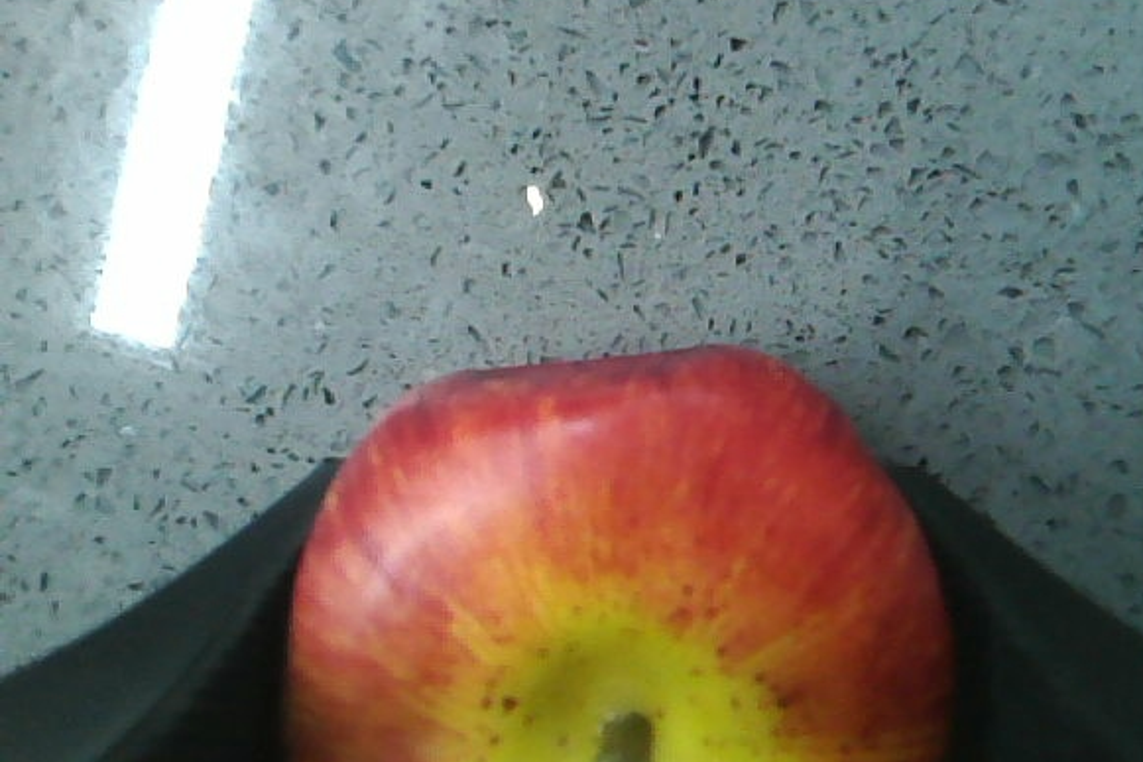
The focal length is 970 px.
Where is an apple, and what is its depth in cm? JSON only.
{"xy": [618, 575], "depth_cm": 8.7}
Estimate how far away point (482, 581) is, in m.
0.086
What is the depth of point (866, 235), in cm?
15.0
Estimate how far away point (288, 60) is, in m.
0.150
